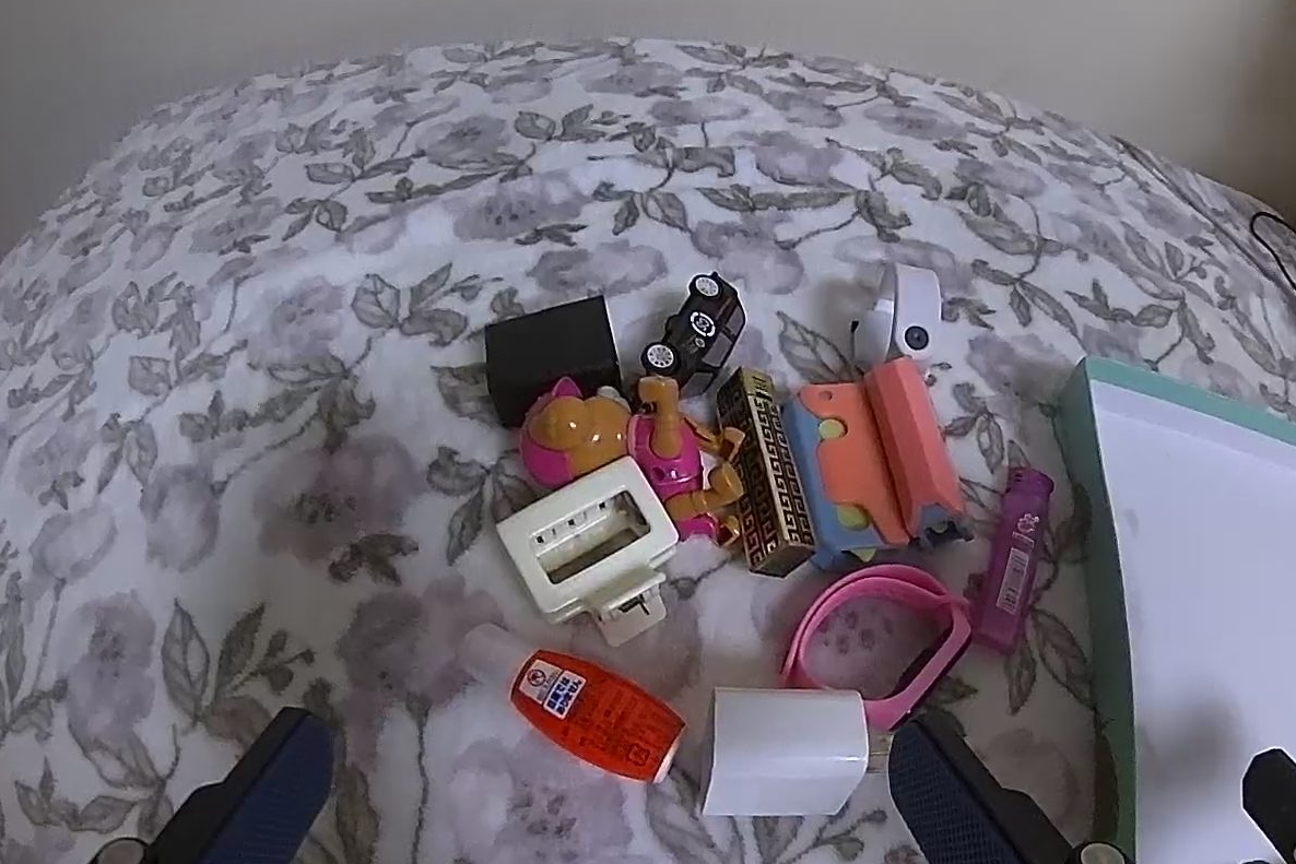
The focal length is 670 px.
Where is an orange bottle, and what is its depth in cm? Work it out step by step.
Pixel: (595, 710)
Endpoints: (547, 737), (590, 661)
Size in the image = √((590 - 547)² + (737 - 661)²) = 87 px
Physical size ≈ 2.6 cm
Depth = focal length · physical size / size in the image = 670 · 2.6 / 87 = 20.0 cm
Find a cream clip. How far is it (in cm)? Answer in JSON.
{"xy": [589, 537], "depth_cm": 21.7}
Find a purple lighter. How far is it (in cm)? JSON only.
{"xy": [1015, 557], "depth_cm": 21.2}
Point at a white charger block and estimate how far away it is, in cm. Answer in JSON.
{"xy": [786, 750], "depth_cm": 16.1}
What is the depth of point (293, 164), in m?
0.407
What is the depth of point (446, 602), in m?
0.230
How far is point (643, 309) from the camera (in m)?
0.295
